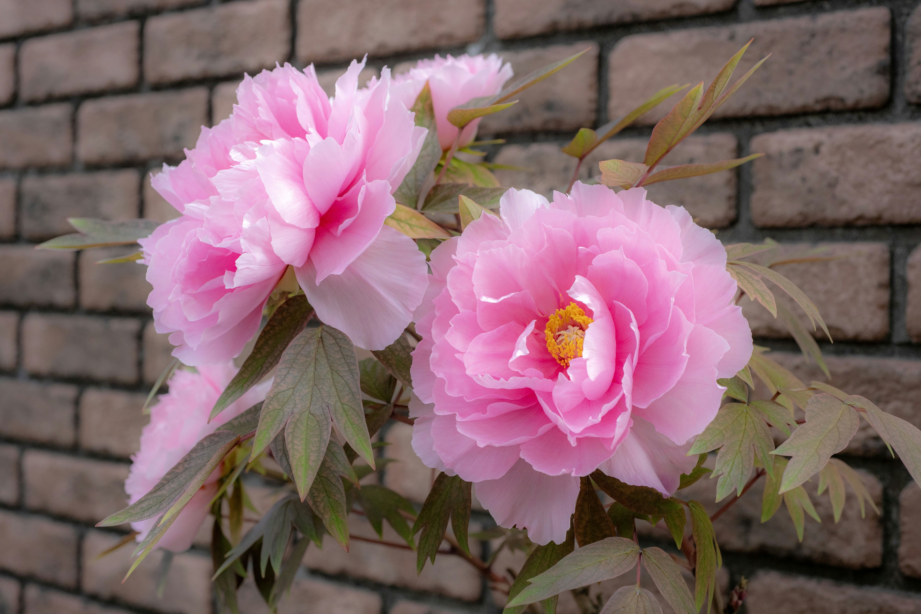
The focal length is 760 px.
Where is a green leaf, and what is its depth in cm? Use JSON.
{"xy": [178, 479], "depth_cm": 37.0}
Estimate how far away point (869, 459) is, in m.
0.59
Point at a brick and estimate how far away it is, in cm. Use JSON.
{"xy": [779, 83], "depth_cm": 61.2}
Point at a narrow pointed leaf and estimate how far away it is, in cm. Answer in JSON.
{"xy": [267, 349], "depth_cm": 38.0}
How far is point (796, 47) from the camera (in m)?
0.60
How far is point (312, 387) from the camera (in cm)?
35.6
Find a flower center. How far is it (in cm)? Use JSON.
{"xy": [566, 333], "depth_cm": 35.2}
